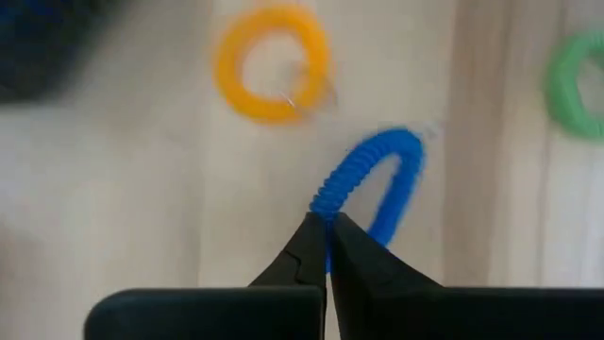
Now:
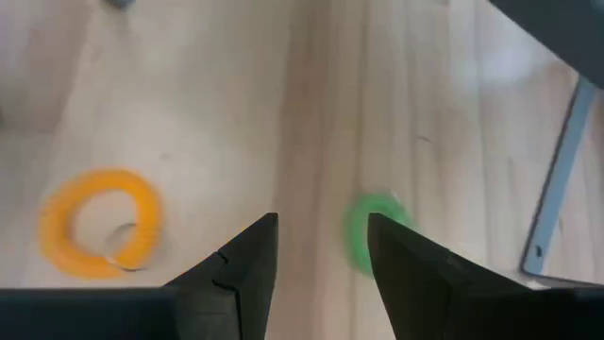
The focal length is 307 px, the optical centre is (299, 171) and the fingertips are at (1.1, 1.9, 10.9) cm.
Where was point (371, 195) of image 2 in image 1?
[579, 39]
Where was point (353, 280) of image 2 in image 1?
[547, 141]
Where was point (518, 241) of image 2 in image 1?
out of view
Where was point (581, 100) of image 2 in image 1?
out of view
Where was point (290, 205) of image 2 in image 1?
[471, 61]
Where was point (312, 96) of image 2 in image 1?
out of view
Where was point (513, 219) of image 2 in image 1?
out of view
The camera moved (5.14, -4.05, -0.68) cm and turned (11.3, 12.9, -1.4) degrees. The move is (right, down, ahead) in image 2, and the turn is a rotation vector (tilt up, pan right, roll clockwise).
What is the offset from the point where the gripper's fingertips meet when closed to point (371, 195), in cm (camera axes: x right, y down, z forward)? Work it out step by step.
In image 1: (579, 39)
Lens distortion: small
Without the rotation = (579, 39) rotated by (-11.3, -12.9, 1.4) degrees = (464, 124)
Disparity in x = 464 - 371 = 93 px
Pixels from centre = 464 - 299 = 165 px
Depth = (focal length · move right - pixels from centre · move ahead) / disparity = (307 · 5.14 - 165 · (-0.68)) / 93 = (1577.98 - (-112.2)) / 93 = 1690.18 / 93 = 18.2 cm
Right of the camera = (x - centre x) · depth / focal length = (371 - 299) · 18.2 / 307 = 4.3 cm
Down from the camera = (y - centre y) · depth / focal length = (195 - 171) · 18.2 / 307 = 1.4 cm
Offset = (right, down, depth) - fingertips = (4.3, 1.4, 18.2) - (1.1, 1.9, 10.9) = (3.2, -0.5, 7.3) cm
If I closed now, would that point be between the fingertips? no
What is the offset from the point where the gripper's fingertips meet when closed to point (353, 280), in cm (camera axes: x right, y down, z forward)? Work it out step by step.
In image 1: (547, 141)
Lens distortion: small
Without the rotation = (547, 141) rotated by (-11.3, -12.9, 1.4) degrees = (449, 206)
Disparity in x = 449 - 353 = 96 px
Pixels from centre = 449 - 299 = 150 px
Depth = (focal length · move right - pixels from centre · move ahead) / disparity = (307 · 5.14 - 150 · (-0.68)) / 96 = (1577.98 - (-102)) / 96 = 1679.98 / 96 = 17.5 cm
Right of the camera = (x - centre x) · depth / focal length = (353 - 299) · 17.5 / 307 = 3.1 cm
Down from the camera = (y - centre y) · depth / focal length = (280 - 171) · 17.5 / 307 = 6.2 cm
Offset = (right, down, depth) - fingertips = (3.1, 6.2, 17.5) - (1.1, 1.9, 10.9) = (2.0, 4.3, 6.6) cm
If I closed now, would that point be between the fingertips? no
